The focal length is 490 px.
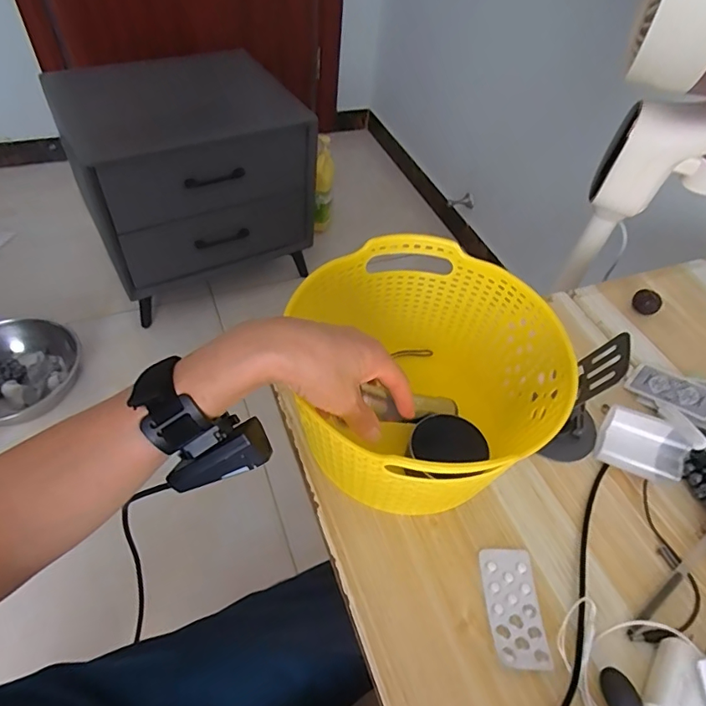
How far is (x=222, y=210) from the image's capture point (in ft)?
3.475

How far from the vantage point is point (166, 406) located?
0.302 m

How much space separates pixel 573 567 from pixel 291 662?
9.95 inches

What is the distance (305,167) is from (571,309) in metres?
0.687

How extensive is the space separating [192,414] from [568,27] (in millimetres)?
2070

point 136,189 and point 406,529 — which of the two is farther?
point 136,189

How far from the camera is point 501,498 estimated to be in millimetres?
450

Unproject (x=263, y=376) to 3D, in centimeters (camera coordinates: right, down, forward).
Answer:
(-5.6, 1.5, 31.1)

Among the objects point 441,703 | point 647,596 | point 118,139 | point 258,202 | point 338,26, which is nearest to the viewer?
point 441,703

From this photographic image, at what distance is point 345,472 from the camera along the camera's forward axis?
0.394 metres

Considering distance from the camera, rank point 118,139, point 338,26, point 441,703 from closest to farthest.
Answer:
point 441,703 < point 118,139 < point 338,26

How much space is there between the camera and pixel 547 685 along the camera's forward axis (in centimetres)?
35.8

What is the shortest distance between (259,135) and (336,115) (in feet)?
2.782

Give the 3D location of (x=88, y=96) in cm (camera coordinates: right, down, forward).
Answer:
(-50.5, -48.9, 94.2)

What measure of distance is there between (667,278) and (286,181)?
2.457ft

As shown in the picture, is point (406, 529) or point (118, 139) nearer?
point (406, 529)

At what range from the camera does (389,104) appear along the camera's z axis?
175.3cm

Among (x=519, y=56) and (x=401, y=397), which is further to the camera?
(x=519, y=56)

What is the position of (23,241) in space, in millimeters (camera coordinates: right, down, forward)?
(-889, -302, 1333)

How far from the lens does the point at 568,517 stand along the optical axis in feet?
1.447

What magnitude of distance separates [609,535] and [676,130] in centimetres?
48.4

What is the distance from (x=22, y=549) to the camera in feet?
0.957

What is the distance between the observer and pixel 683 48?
1.586ft
